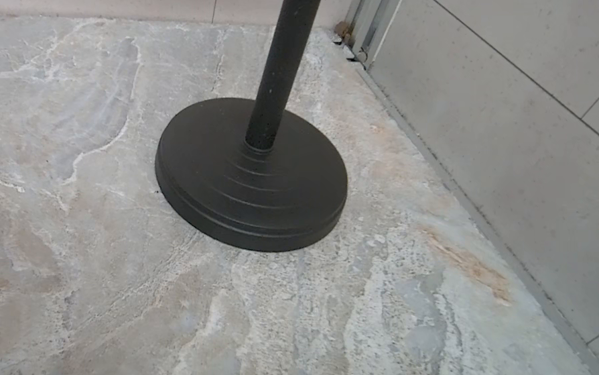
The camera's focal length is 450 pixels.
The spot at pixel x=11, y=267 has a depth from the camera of 18.2 cm.
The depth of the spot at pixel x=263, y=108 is 24.5 cm.
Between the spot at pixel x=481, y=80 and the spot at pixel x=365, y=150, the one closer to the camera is the spot at pixel x=365, y=150.
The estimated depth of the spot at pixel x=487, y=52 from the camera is 38.9 cm.
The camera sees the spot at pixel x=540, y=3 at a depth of 35.6 cm.
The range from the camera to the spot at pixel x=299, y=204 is 25.0 cm.
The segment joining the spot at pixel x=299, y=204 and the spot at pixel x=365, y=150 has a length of 9.3 cm.
